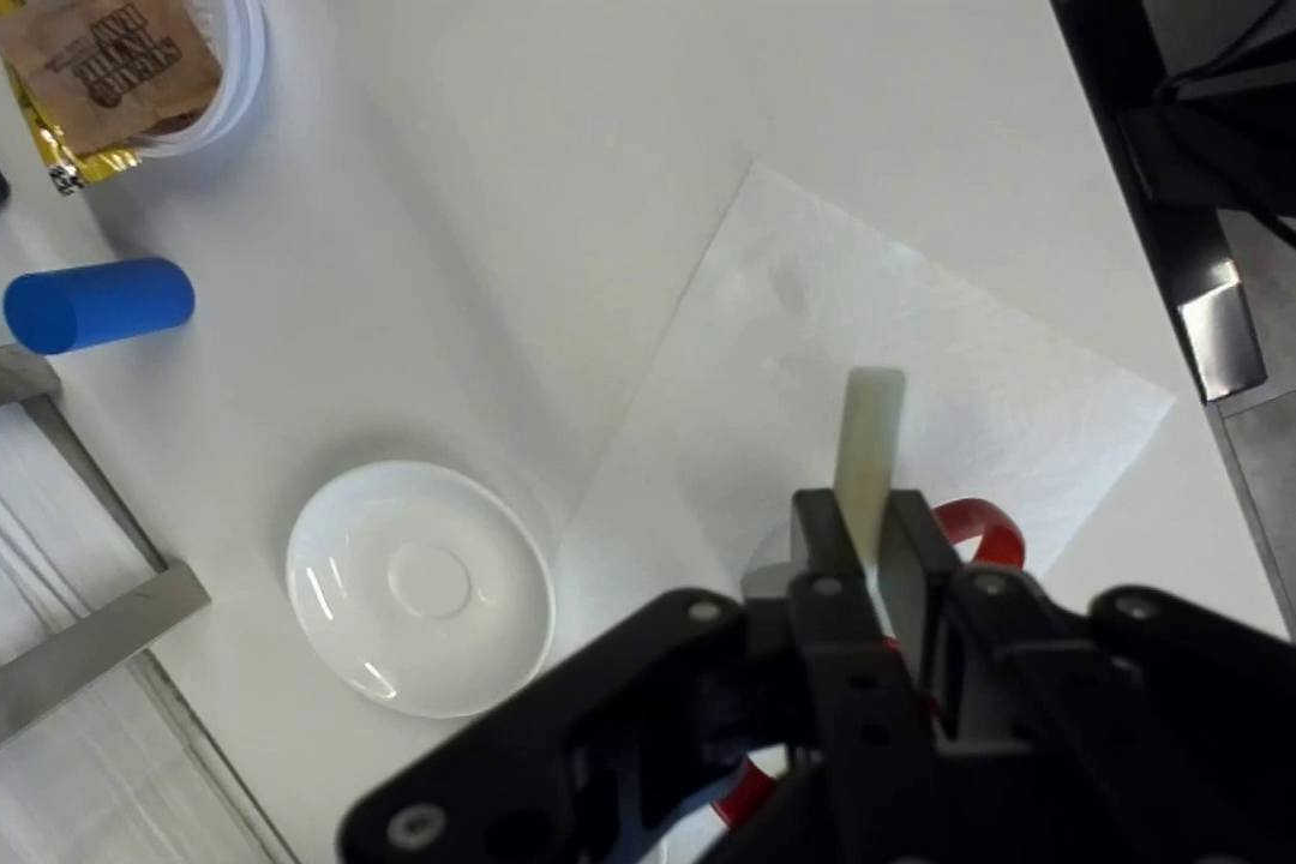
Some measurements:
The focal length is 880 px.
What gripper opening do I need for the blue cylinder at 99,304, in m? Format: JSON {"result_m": 0.029}
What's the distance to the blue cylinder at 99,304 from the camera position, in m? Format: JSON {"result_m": 0.324}
